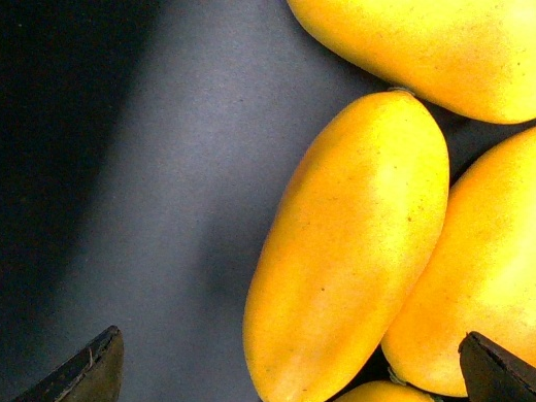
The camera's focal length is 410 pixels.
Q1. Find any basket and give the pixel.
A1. not found

